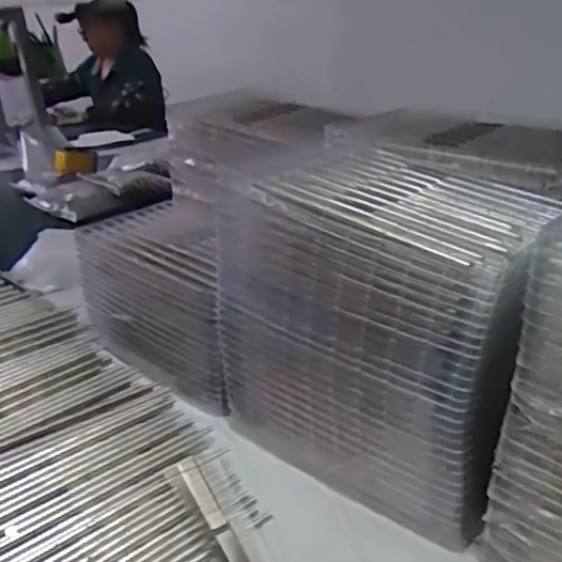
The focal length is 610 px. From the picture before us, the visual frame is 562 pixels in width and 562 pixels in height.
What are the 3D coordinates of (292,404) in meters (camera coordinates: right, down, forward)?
(0.011, 0.125, 0.620)

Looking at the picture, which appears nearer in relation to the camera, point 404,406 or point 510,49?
point 404,406

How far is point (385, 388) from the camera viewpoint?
50.8 cm

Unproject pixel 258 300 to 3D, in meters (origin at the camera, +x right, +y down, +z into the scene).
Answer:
(-0.023, 0.020, 0.606)

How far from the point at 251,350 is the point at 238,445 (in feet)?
0.368

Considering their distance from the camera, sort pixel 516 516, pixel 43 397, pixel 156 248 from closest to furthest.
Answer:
pixel 516 516
pixel 43 397
pixel 156 248

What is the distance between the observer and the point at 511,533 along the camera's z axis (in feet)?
1.534

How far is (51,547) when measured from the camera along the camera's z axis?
0.524 m

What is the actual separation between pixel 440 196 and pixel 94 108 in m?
2.338

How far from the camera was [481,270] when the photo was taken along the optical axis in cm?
43.5

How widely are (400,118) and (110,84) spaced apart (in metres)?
2.008

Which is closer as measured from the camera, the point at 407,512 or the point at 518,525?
the point at 518,525

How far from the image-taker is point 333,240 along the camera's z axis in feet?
1.647

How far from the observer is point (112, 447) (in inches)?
24.55

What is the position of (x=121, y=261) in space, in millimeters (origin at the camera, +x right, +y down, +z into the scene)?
(-207, -26, 803)

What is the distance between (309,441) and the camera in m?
0.614

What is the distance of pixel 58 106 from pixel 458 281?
2431 millimetres

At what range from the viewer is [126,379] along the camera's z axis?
739 mm

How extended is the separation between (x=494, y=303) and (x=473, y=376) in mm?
61

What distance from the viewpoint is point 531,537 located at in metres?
0.457

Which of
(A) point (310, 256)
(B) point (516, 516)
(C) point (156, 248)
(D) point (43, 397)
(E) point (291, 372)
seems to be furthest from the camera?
(C) point (156, 248)

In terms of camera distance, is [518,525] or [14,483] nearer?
[518,525]

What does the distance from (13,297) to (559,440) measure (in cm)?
74.4
